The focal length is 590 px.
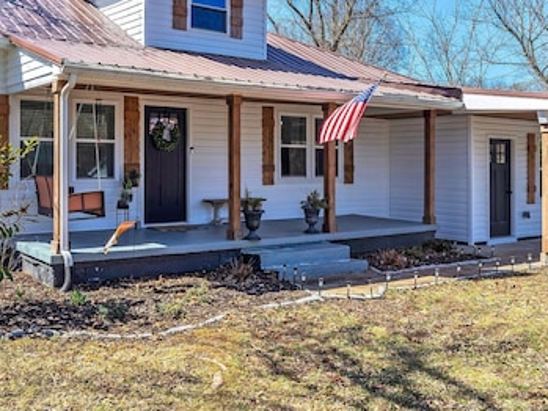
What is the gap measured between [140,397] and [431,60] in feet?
86.3

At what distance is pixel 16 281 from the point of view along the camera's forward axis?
7257 mm

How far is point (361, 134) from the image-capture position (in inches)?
485

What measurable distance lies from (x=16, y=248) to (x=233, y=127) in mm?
3381

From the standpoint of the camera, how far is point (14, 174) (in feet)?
27.2

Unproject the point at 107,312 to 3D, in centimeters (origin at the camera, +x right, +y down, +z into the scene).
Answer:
(-170, 109, 601)

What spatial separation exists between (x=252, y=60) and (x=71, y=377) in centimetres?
759

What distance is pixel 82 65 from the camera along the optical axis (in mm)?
6464

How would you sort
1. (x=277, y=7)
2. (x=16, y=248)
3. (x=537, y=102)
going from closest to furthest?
(x=16, y=248) < (x=537, y=102) < (x=277, y=7)

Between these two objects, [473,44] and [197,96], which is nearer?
[197,96]

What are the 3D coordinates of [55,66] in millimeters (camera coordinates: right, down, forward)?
(-2519, -1604, 6578)

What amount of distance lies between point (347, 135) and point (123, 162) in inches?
146

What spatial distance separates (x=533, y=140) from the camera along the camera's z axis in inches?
495

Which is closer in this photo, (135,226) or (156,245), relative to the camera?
(156,245)

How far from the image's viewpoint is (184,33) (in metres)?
9.93

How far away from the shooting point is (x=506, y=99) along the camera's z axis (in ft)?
32.8

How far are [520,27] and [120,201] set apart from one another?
21.6m

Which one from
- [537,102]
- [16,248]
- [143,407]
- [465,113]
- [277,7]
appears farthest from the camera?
[277,7]

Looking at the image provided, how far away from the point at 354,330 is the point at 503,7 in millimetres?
23463

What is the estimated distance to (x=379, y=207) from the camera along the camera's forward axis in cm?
1270

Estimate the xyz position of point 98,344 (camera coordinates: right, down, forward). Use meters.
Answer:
(-1.53, 1.20, 5.14)

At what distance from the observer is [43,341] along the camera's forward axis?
16.9ft

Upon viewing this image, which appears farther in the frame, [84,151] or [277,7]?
[277,7]
